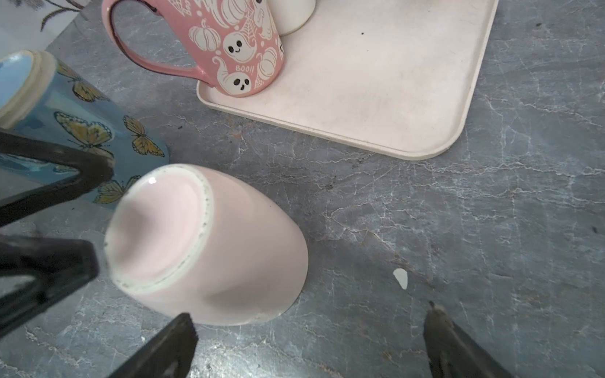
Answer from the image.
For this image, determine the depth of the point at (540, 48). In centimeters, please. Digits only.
20.0

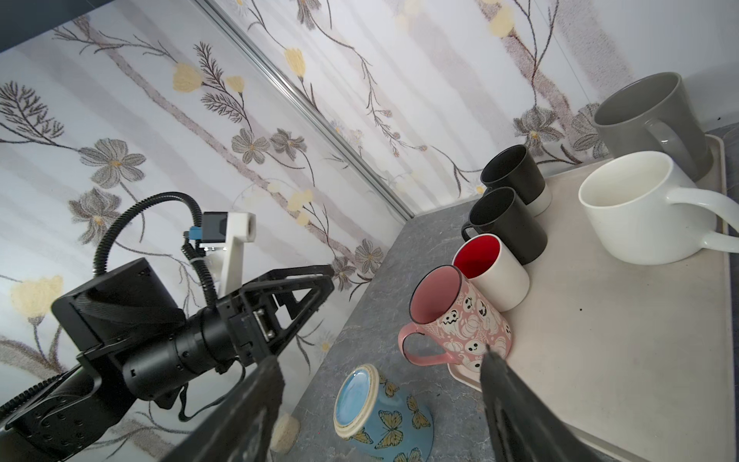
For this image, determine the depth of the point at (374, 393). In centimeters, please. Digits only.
32.3

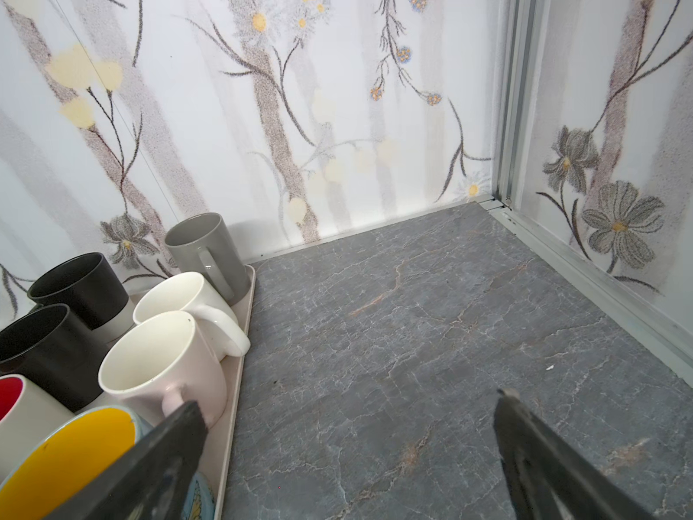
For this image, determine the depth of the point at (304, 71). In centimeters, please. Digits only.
43.5

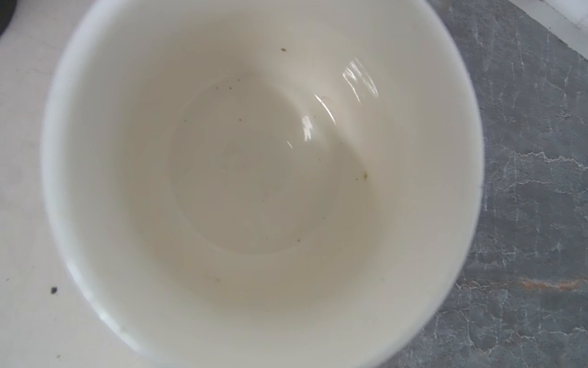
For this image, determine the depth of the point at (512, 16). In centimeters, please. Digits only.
21.3

